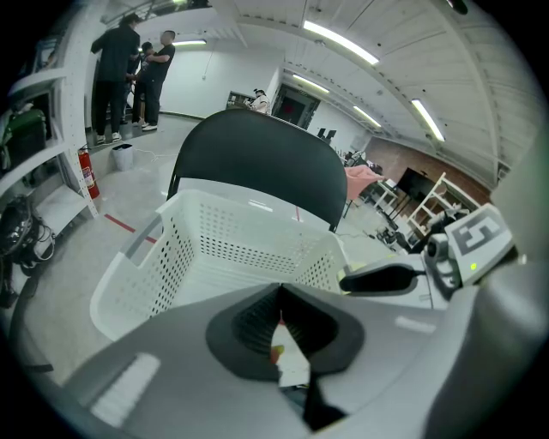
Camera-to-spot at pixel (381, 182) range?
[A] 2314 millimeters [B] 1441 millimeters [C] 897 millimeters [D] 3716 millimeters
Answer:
D
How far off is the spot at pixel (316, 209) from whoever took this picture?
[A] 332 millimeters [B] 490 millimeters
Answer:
A
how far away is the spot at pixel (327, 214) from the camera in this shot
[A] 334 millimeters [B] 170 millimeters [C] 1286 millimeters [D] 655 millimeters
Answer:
A
